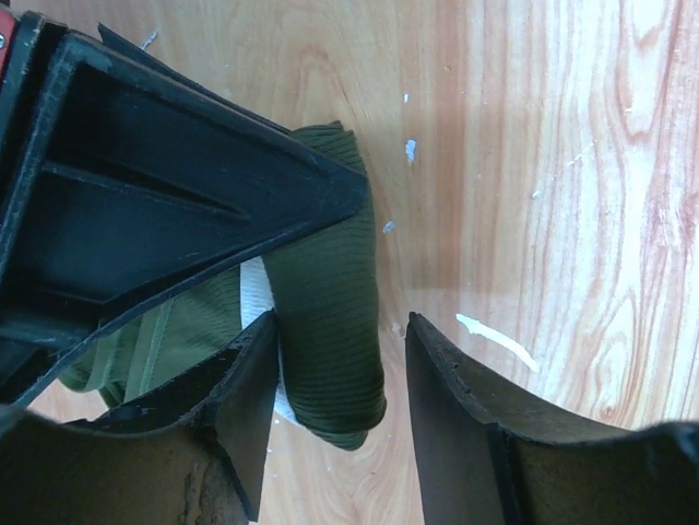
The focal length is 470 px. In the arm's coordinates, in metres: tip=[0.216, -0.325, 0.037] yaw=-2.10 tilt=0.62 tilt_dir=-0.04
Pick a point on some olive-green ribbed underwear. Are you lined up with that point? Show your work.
Olive-green ribbed underwear: at (331, 294)
Going straight down, the gripper lands at: (343, 322)
Gap right in the image ≈ 0.001 m
Gap up in the image ≈ 0.014 m
Image right, in the arm's axes = (cos(yaw), sin(yaw)) = (cos(-2.10), sin(-2.10)) = (-0.505, -0.863)
Image up, in the arm's axes = (-sin(yaw), cos(yaw)) = (0.863, -0.505)
Move = gap right * image right + gap up * image up = 0.001 * (-0.505, -0.863) + 0.014 * (0.863, -0.505) = (0.012, -0.008) m
Goal = tip + move = (0.216, -0.325) + (0.012, -0.008) = (0.228, -0.333) m
Distance to move = sqrt(0.012^2 + (-0.008)^2) = 0.014 m
Lined up (within 0.02 m)? 0.014 < 0.02, so yes
